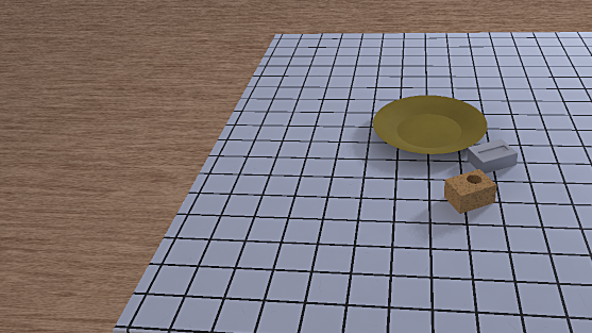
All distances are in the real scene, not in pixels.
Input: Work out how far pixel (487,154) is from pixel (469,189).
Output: Roughly 11.5 centimeters.
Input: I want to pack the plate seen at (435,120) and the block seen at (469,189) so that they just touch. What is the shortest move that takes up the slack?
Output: Roughly 7.0 centimeters.
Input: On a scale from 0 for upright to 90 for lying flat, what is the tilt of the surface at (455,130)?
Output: Roughly 89°.
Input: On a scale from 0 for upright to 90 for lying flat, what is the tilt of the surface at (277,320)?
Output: Roughly 90°.
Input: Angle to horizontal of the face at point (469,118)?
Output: Roughly 23°.
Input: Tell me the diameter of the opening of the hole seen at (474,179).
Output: Roughly 2.2 centimeters.
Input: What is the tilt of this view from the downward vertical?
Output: Roughly 55°.
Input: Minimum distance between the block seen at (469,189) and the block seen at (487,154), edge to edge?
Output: Roughly 3.1 centimeters.
